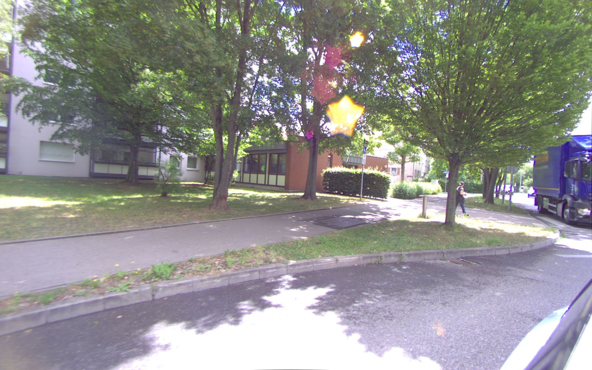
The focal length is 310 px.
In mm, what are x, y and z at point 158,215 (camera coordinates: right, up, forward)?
(-3612, -896, 8269)

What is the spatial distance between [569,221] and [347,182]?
36.7 ft

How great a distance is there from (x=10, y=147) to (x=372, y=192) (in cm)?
2516

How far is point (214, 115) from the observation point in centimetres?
1037

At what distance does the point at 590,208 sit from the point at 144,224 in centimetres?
1700

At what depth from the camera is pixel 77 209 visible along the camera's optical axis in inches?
348

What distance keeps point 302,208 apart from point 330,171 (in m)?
9.52

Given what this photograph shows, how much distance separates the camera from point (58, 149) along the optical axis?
23563 millimetres

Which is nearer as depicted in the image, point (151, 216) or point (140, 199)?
point (151, 216)

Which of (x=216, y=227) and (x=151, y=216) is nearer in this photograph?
(x=216, y=227)

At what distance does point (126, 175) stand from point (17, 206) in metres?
11.6

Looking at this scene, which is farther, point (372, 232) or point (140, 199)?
point (140, 199)

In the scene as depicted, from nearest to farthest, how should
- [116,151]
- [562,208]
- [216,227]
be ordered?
[216,227]
[562,208]
[116,151]

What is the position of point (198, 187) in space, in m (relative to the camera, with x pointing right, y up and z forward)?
(-6.02, -0.35, 19.59)

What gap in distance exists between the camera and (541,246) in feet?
25.1

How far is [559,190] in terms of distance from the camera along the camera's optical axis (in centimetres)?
1509

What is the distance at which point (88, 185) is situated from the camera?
16539 millimetres

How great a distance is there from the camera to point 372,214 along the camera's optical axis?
11435mm

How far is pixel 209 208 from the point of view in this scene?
9.82m

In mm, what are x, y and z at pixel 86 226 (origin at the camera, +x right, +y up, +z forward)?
(-4380, -930, 6532)

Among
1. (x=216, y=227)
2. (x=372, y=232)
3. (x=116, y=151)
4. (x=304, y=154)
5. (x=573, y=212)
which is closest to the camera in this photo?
(x=216, y=227)

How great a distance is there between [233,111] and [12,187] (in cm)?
1212

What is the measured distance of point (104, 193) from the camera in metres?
13.1
